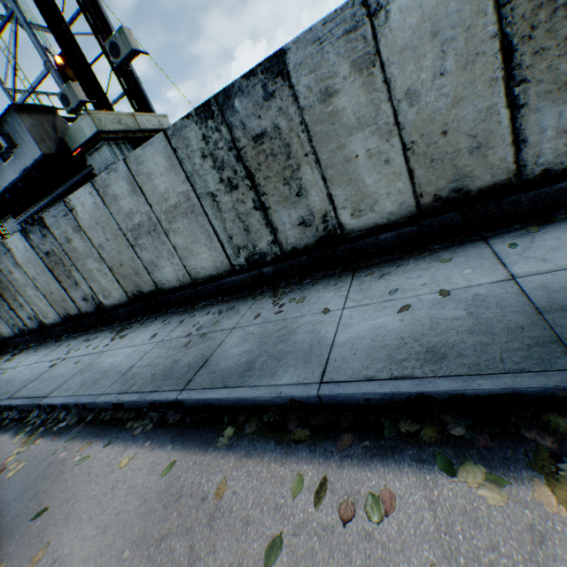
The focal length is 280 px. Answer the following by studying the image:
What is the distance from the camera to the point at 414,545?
1575 mm

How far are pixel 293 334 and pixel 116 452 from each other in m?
2.53

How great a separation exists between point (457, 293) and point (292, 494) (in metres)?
2.56

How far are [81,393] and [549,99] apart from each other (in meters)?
7.85

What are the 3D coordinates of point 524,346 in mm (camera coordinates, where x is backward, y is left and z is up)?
(-2184, -1859, -488)

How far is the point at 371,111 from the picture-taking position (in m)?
3.98

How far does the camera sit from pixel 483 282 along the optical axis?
3.12 metres

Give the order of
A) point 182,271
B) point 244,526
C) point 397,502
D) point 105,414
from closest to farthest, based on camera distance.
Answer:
point 397,502 → point 244,526 → point 105,414 → point 182,271

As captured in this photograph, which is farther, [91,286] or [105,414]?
[91,286]

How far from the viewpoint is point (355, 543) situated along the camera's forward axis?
169 centimetres

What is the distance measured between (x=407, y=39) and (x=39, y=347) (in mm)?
13216

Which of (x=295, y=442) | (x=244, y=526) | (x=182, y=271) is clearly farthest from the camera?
(x=182, y=271)

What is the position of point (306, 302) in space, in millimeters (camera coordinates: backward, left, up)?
(-4480, -371, -301)

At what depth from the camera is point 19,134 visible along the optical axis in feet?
36.4

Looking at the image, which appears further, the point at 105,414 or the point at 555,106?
the point at 105,414

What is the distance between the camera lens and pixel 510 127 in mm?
3566

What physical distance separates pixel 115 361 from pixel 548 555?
6.27 metres

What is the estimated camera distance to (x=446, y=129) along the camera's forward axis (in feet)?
12.4

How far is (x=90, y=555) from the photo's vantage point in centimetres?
230

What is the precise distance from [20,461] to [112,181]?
16.9 ft

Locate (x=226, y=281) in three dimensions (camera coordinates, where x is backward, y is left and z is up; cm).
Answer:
(-625, 126, 5)

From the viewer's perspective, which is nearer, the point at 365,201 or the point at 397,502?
the point at 397,502

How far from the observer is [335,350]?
309 centimetres
